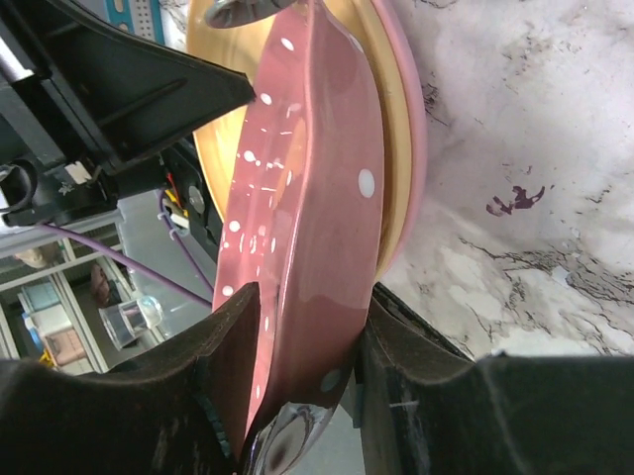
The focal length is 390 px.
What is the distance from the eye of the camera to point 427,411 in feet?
0.15

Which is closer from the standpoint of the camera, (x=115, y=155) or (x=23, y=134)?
(x=23, y=134)

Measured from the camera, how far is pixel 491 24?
13.8 cm

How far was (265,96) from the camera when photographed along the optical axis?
205mm

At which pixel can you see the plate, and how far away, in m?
(308, 219), 0.094 m

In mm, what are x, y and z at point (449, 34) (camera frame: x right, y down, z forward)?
(51, -81, 151)

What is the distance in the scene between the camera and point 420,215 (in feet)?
0.64

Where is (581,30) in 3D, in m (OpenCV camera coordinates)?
(0.082, -0.066, 0.120)

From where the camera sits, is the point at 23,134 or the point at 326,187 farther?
the point at 23,134

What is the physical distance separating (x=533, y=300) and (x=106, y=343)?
7.727 ft

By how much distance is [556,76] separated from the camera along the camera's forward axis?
0.425 feet

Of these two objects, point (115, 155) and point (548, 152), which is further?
point (115, 155)

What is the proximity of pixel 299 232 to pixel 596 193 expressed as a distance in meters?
0.11

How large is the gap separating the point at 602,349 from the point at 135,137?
23.2cm

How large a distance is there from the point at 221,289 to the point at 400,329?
16.7cm

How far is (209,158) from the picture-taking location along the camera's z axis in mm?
285

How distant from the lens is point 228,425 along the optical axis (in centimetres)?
9.2

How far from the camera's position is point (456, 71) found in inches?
6.09
